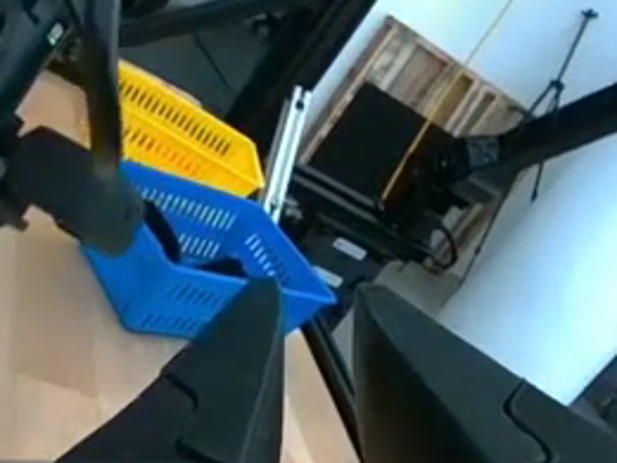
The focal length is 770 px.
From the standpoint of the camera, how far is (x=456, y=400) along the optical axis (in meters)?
0.073

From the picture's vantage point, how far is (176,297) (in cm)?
42.2

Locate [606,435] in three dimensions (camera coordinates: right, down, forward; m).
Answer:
(0.025, 0.017, 0.068)

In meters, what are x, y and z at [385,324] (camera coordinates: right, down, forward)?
(0.009, 0.011, 0.091)

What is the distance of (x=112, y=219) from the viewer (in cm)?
26.4

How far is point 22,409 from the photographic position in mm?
316

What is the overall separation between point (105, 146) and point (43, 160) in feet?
0.086

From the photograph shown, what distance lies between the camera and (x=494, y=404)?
2.86 inches

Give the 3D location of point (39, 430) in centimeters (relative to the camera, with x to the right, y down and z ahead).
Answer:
(-11.1, 8.2, 31.3)

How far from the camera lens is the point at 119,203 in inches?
10.38

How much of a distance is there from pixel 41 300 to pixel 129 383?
2.46 inches

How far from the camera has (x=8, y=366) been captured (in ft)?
1.088

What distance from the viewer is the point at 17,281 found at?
387 millimetres

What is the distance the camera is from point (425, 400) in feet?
0.251

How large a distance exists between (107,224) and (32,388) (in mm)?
110
